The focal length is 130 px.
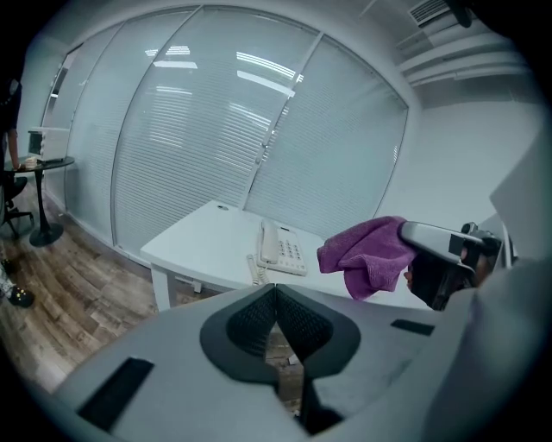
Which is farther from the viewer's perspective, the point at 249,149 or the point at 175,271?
the point at 249,149

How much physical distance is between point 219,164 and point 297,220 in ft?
2.138

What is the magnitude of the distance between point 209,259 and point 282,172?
692mm

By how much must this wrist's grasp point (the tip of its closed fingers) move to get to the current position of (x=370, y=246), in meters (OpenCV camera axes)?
(0.114, -0.019, 0.039)

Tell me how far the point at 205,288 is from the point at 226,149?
1.107 metres

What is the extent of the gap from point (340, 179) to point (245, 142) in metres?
0.705

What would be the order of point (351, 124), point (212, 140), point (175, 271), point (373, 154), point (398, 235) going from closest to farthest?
point (398, 235) < point (175, 271) < point (212, 140) < point (351, 124) < point (373, 154)

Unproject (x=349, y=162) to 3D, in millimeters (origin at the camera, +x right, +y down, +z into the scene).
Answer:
(539, -428, 855)

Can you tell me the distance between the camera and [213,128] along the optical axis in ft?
2.131

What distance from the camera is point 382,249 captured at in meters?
0.138

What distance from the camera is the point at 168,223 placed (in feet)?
2.551

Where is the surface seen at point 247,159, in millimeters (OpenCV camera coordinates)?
(-180, -374, 748)

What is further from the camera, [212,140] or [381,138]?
[381,138]

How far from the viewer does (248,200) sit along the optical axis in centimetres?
84.7

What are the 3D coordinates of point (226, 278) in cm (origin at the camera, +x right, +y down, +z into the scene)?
(-11.4, 13.1, 26.7)

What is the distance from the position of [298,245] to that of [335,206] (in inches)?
24.72

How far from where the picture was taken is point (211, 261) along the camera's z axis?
0.298m

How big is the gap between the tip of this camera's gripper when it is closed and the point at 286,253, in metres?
0.318

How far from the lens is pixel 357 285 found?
0.497ft

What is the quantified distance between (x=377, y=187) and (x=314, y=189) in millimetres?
618

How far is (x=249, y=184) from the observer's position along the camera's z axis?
31.01 inches

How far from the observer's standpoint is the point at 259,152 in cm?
73.1

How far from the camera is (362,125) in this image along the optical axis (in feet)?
2.530

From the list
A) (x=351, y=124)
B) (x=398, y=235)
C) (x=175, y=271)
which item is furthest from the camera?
(x=351, y=124)

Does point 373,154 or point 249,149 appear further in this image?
point 373,154

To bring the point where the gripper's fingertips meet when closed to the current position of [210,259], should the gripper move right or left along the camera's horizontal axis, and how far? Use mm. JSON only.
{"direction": "left", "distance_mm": 177}

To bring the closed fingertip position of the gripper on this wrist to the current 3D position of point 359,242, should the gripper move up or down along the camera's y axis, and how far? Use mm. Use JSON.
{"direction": "up", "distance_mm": 23}
